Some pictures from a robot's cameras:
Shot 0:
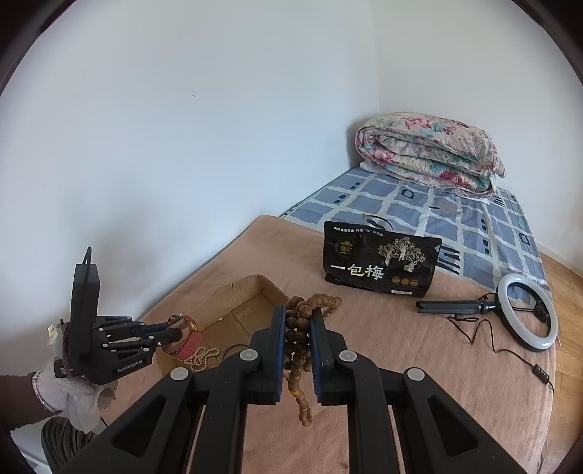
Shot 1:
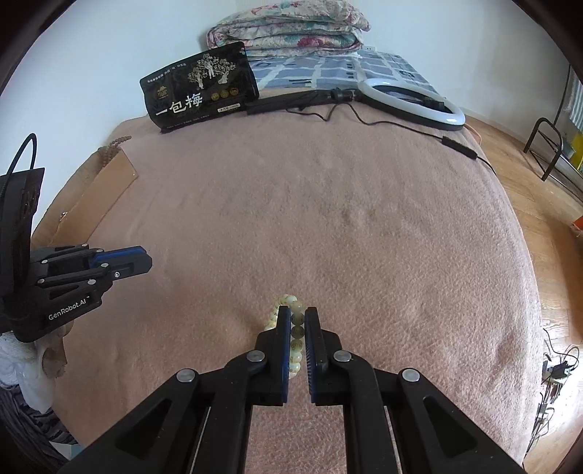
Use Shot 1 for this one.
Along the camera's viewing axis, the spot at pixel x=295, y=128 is 12 inches out.
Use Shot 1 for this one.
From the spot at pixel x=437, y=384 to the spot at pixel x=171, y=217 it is 13 inches.
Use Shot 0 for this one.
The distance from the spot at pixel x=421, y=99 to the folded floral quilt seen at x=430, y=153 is 22 inches.
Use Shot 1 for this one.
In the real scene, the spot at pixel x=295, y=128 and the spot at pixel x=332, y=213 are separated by 7 inches, point to point.
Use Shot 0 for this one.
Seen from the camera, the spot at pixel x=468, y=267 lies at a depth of 19 inches.
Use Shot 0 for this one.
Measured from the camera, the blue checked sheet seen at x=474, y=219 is 26 inches away.
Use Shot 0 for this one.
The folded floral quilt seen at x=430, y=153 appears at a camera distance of 31 inches.
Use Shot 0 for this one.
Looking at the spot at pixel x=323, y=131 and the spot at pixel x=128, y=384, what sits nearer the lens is the spot at pixel x=128, y=384.
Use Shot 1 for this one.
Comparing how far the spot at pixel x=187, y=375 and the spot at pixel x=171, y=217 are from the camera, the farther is the spot at pixel x=171, y=217.
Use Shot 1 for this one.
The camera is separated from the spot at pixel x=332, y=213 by 9 inches.
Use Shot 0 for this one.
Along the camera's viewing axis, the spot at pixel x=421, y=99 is 38 inches out.
